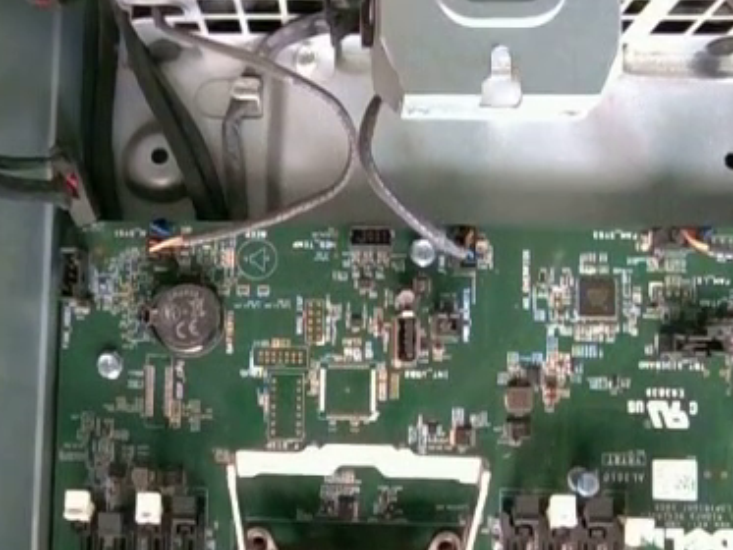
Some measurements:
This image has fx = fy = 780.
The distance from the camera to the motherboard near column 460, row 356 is 235 millimeters.
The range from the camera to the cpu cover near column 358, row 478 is 229 millimeters.
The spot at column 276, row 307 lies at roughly 236 millimeters from the camera.
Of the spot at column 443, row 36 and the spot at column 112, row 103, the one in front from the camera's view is the spot at column 443, row 36.
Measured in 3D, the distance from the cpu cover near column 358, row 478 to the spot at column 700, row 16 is 172 millimeters.
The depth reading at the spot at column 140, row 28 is 248 millimeters.
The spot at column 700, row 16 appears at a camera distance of 245 millimeters.
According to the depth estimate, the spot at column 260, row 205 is 257 millimeters from the camera.
